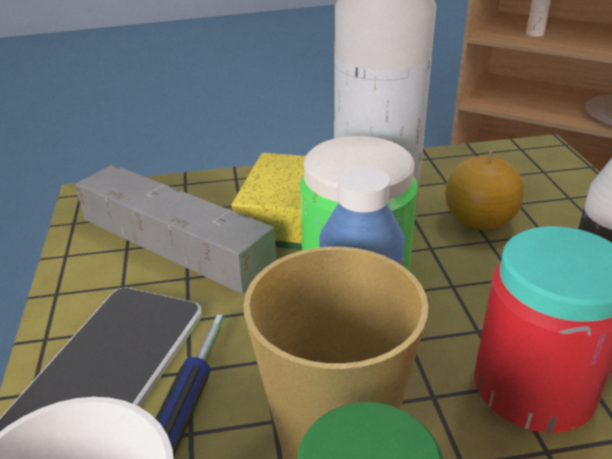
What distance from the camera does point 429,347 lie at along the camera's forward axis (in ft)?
1.419

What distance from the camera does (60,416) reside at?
0.947 feet

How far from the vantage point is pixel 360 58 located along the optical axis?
46.2 cm

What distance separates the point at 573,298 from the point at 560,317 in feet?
0.042

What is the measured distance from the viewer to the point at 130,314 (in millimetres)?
456

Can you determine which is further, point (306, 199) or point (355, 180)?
point (306, 199)

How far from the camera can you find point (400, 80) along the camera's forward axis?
1.530 feet

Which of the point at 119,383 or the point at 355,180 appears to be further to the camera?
the point at 119,383

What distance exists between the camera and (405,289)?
0.325 meters

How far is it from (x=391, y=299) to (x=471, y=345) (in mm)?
125

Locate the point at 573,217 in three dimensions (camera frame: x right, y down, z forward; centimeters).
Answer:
(24.2, -1.1, 56.3)

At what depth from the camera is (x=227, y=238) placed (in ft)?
1.571

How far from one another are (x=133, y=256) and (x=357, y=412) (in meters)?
0.322

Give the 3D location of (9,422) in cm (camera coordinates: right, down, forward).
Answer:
(-18.1, 11.9, 37.6)

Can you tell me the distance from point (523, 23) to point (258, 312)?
1.841 meters

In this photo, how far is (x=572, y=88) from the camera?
1996 mm

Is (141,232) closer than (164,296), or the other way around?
(164,296)
